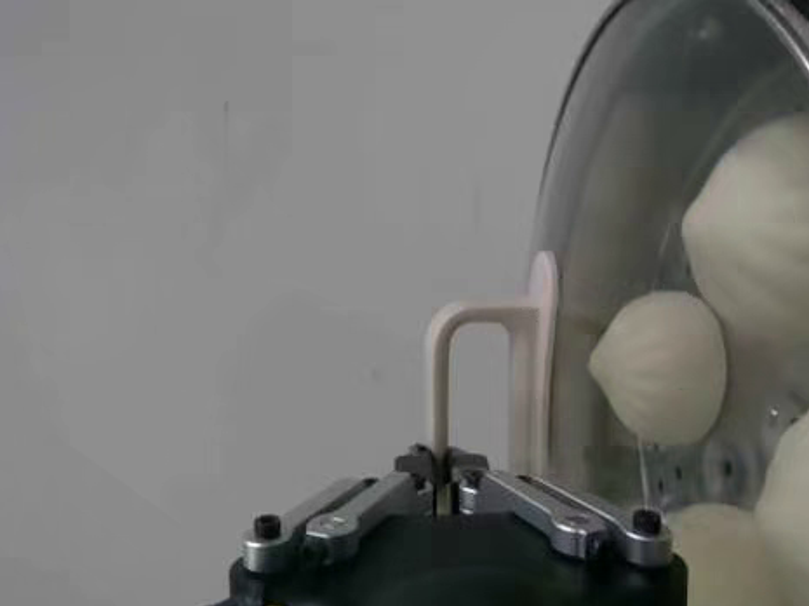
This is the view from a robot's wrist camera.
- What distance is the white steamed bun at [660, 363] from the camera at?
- The white steamed bun at [660, 363] appears at a camera distance of 26.9 cm.
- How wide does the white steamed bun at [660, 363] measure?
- For the white steamed bun at [660, 363], the width is 6.0 cm.
